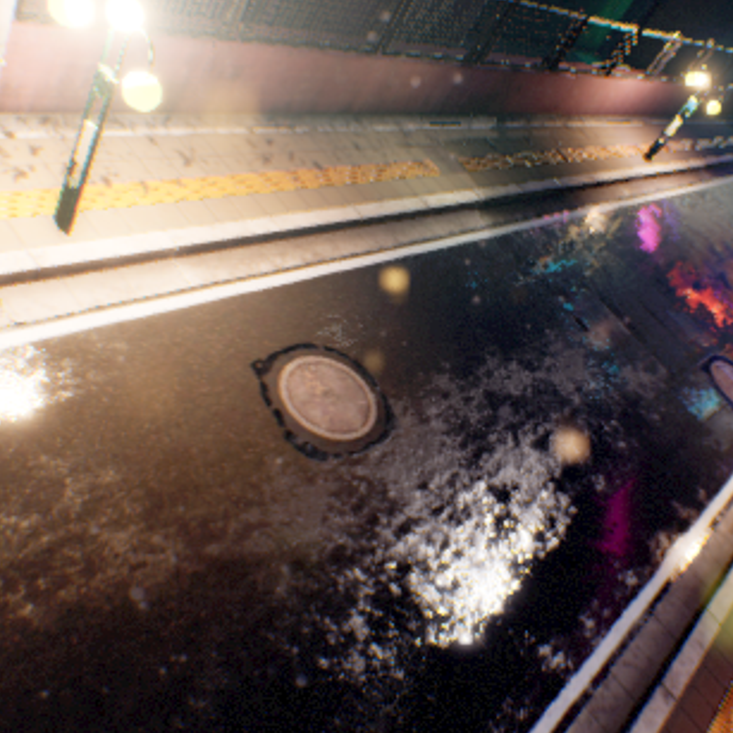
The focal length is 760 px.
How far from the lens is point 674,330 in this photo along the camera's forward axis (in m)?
12.6

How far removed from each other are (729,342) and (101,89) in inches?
447

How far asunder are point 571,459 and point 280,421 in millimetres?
3702

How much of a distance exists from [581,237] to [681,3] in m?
13.2

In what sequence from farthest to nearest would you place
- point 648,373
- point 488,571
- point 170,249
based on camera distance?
point 648,373 > point 170,249 > point 488,571

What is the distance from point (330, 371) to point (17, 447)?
120 inches

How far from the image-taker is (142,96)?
6.04m

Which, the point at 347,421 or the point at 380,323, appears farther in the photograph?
the point at 380,323

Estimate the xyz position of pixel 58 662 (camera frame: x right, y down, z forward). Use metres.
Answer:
(-1.93, 1.89, 5.27)

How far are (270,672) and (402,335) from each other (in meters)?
4.33

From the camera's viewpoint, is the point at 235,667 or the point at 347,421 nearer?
the point at 235,667

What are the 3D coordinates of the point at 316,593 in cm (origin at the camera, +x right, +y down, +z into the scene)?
(-36, 184, 637)

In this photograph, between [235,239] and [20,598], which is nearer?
[20,598]

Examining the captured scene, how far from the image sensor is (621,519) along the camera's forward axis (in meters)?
8.71

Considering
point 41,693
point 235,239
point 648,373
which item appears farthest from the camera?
point 648,373

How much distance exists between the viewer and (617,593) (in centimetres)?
788

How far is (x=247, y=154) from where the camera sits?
31.6ft

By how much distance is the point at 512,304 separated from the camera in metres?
10.7

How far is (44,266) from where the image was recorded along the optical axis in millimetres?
7071

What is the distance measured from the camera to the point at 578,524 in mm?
8314

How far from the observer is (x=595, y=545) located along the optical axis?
821 centimetres

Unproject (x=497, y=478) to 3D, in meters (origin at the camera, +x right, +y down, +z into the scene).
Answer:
(1.47, 1.21, 8.21)

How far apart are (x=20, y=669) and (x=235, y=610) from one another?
143 centimetres
